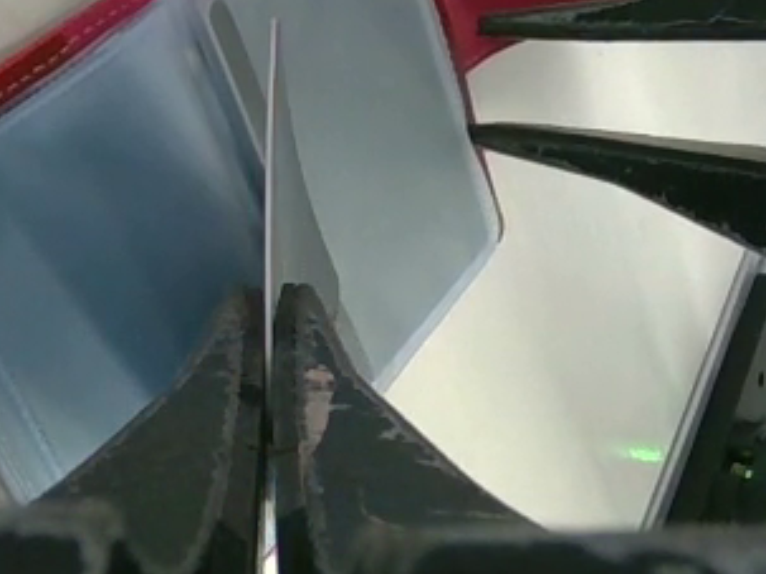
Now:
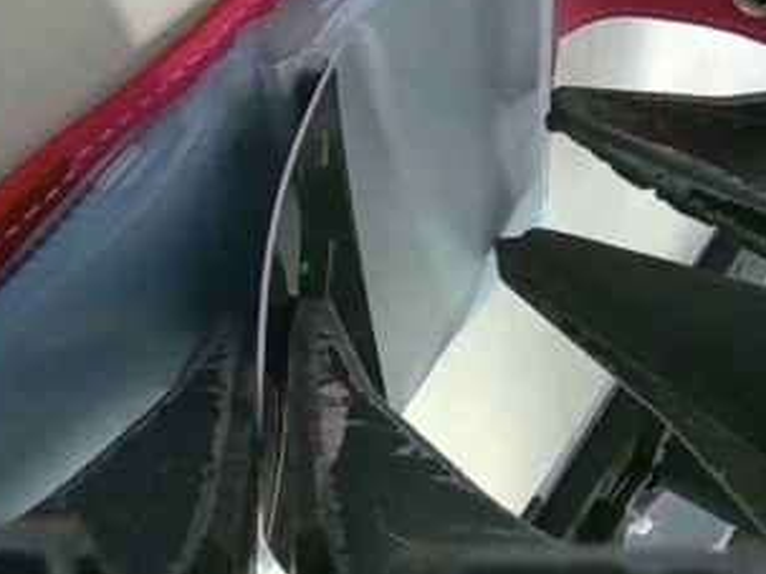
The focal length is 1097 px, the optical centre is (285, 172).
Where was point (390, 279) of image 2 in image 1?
[352, 211]
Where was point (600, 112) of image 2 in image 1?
moved
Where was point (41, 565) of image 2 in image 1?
on the gripper
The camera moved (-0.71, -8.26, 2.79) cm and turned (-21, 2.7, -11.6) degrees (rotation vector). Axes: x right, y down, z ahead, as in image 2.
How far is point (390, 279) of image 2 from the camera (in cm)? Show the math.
Same point in image 1: (352, 211)
Lens distortion: small
Without the rotation = (352, 211) rotated by (21, -2.7, 11.6) degrees = (335, -193)
Disparity in y = -193 - 279 = -472 px
Pixels from centre = -193 - 172 = -365 px
Depth = (focal length * move down - pixels from centre * move ahead) / disparity = (1097 * (-8.26) - (-365) * 2.79) / (-472) = (-9061.22 - (-1018.35)) / (-472) = -8042.87 / (-472) = 17.0 cm
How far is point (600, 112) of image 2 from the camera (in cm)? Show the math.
Same point in image 1: it moved, so can't triangulate
Depth by eye ~ 17.6 cm
